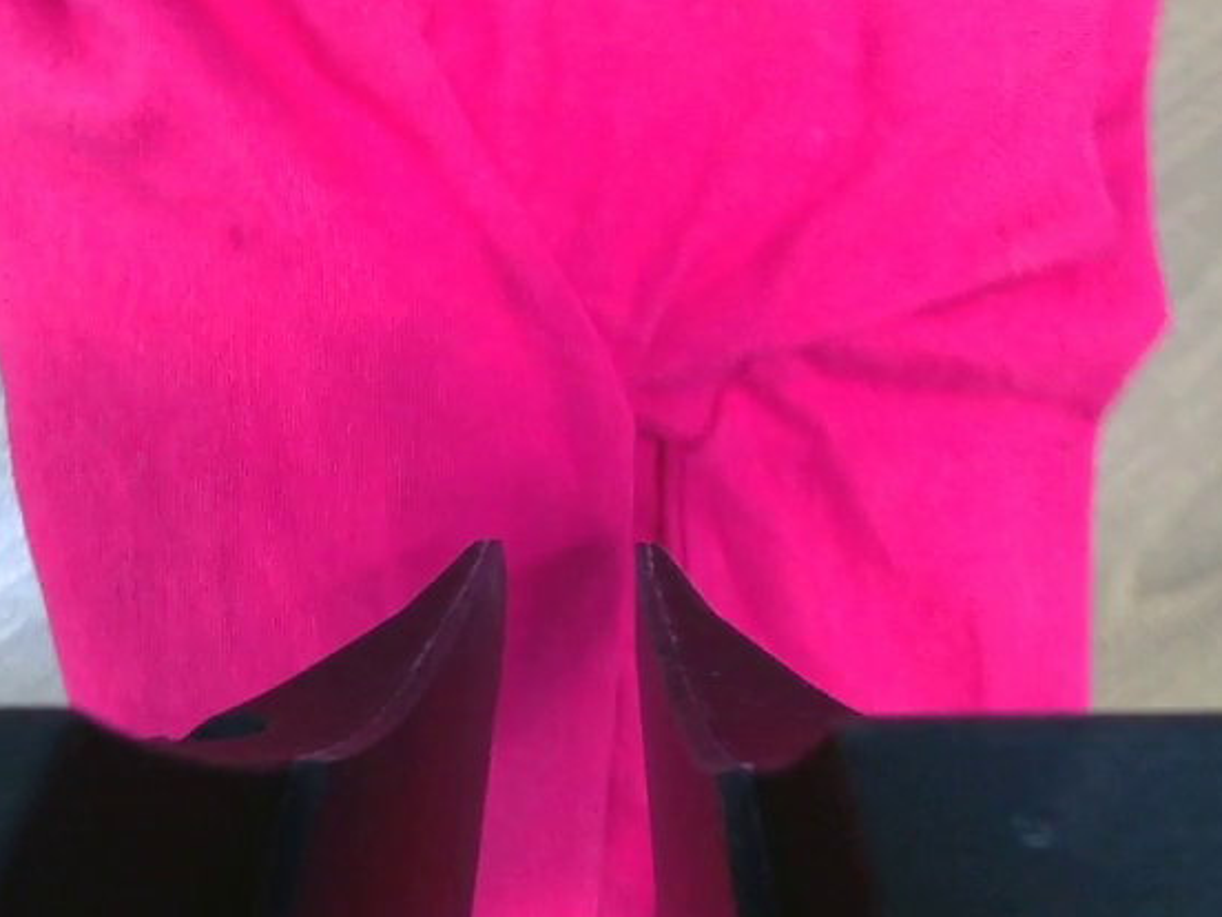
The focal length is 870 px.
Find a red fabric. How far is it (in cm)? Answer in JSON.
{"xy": [408, 235], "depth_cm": 15.6}
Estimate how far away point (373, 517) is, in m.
0.163
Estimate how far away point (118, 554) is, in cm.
15.5
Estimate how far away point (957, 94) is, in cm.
16.1
